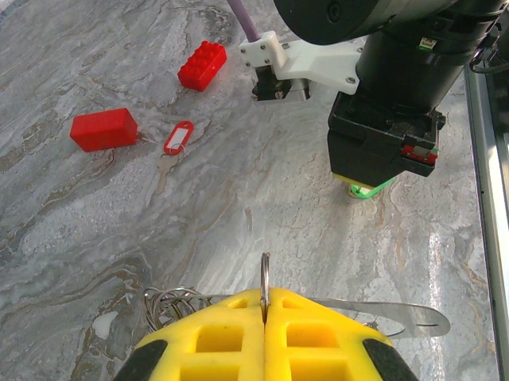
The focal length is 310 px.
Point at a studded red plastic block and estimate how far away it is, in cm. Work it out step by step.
Location: (202, 67)
Edges: (187, 86), (218, 44)
Apparent size = sqrt((218 - 187)^2 + (86 - 44)^2) = 52 px
True size: about 6.6 cm
Depth = focal length * true size / apparent size = 310 * 6.6 / 52 = 39.3 cm
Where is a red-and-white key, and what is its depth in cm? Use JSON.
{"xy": [173, 146], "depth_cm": 33.6}
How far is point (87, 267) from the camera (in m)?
0.280
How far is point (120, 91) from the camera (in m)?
0.396
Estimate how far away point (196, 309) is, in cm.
25.6
